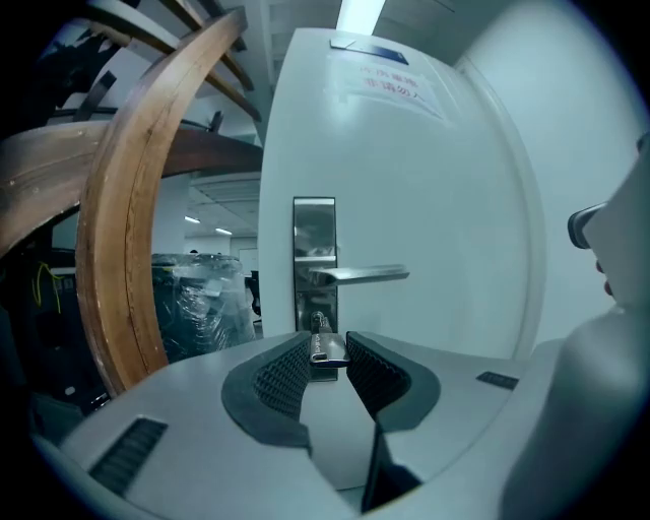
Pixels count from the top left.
What's the distance from my viewpoint to the surface at x=214, y=176? -> 2.095 m
depth of the surface at x=464, y=317 relative to the handle at pixel x=358, y=273, how much more -> 0.095 m
Relative to the camera, is the lock plate at pixel x=315, y=239 nearer than the key at pixel x=328, y=345? (yes/no) -> no
Which of these is closer to the viewer: the surface at x=436, y=280 or the surface at x=355, y=385? -> the surface at x=355, y=385
Range to the surface at x=421, y=179? -> 0.259 m
From this vantage point, how far off is the surface at x=441, y=337? -> 0.264 m
How far away does the surface at x=437, y=158 sit from the point where this was shot? -> 0.265 m
